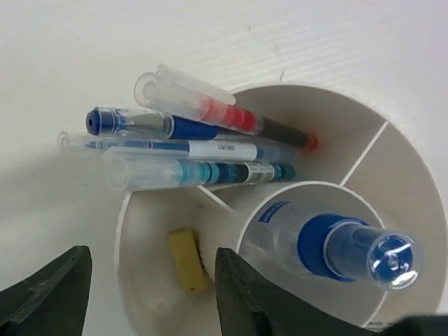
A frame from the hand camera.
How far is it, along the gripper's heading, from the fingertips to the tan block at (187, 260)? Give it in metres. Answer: 0.031
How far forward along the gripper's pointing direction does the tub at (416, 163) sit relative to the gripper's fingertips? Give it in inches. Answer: 1.7
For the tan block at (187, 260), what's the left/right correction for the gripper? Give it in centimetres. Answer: right 1.6
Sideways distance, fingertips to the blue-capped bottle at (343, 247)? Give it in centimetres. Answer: right 6.0
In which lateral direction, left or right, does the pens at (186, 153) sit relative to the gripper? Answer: right
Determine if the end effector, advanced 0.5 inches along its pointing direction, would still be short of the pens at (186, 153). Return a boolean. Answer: true
